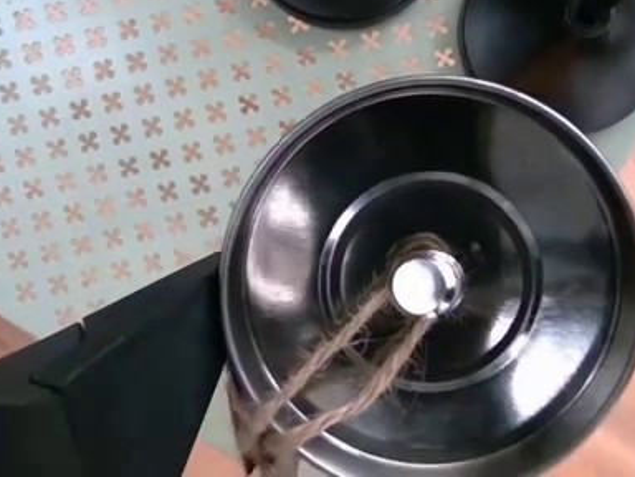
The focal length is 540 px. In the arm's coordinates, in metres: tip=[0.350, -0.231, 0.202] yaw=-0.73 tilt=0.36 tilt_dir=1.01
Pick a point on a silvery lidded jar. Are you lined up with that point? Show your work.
Silvery lidded jar: pixel (427, 287)
Spot straight below the gripper: (447, 270)
Gap right in the picture ≈ -0.004 m
Gap up in the picture ≈ 0.002 m
Picture right, in the arm's axes = (cos(yaw), sin(yaw)) = (cos(-0.73), sin(-0.73)) = (0.745, -0.667)
Picture up, in the arm's axes = (-sin(yaw), cos(yaw)) = (0.667, 0.745)
Move = gap right × picture right + gap up × picture up = -0.004 × (0.745, -0.667) + 0.002 × (0.667, 0.745) = (-0.002, 0.004) m
New position = tip + move = (0.350, -0.231) + (-0.002, 0.004) = (0.348, -0.227) m
Distance to move = √((-0.002)² + 0.004²) = 0.004 m
Lined up (within 0.02 m)? 0.004 < 0.02, so yes
